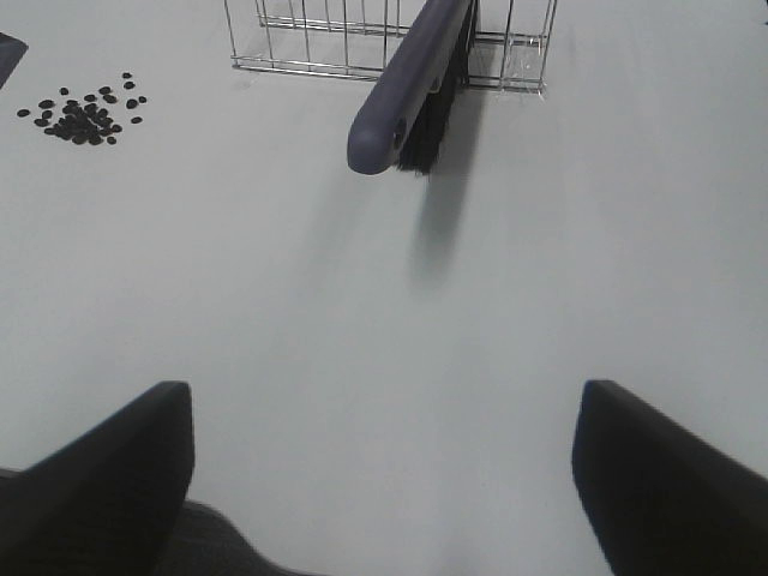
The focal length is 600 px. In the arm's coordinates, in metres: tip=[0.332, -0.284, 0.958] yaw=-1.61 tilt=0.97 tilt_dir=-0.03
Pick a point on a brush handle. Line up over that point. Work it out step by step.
Brush handle: at (379, 131)
Where the gripper would land: below the picture
Error right in the picture ≈ 0.000 m
Error up in the picture ≈ 0.203 m
Picture right, in the arm's axes = (cos(yaw), sin(yaw)) = (cos(-1.61), sin(-1.61)) = (-0.039, -0.999)
Picture up, in the arm's axes = (-sin(yaw), cos(yaw)) = (0.999, -0.039)
Move = error right × picture right + error up × picture up = 0.000 × (-0.039, -0.999) + 0.203 × (0.999, -0.039) = (0.203, -0.008) m
New position = tip + move = (0.332, -0.284) + (0.203, -0.008) = (0.535, -0.292) m
Length of the move = √(0.203² + (-0.008)²) = 0.203 m
Lined up already (within 0.02 m)? 0.203 ≥ 0.02, so no
